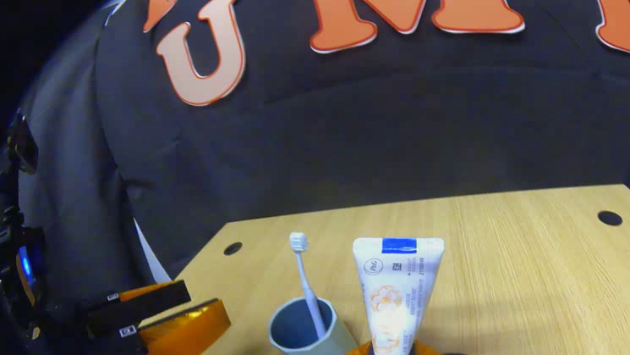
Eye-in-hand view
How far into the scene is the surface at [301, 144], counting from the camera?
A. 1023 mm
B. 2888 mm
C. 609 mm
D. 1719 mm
C
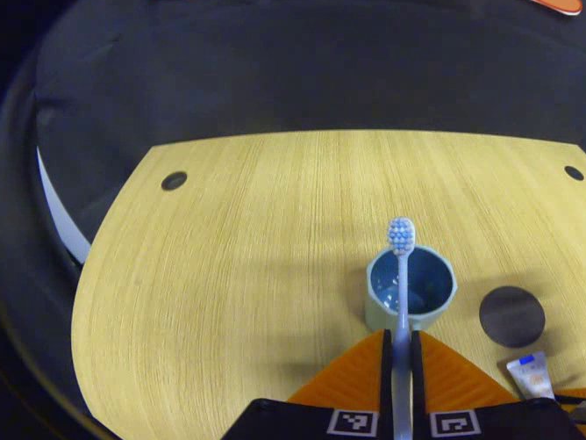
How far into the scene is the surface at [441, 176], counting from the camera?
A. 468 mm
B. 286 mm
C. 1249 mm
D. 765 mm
A
